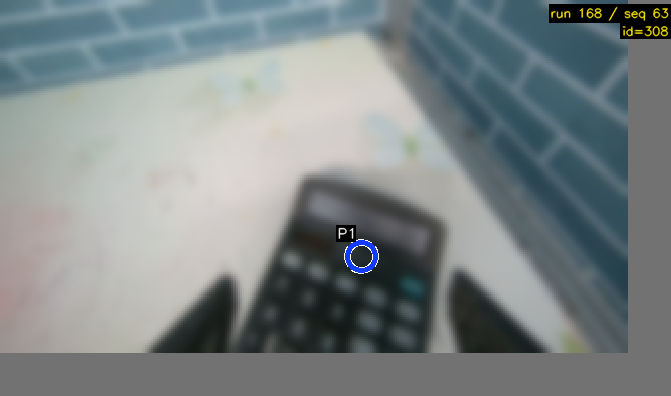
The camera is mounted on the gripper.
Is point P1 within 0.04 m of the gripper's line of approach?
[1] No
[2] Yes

1

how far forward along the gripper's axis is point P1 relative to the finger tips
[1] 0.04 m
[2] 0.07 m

2

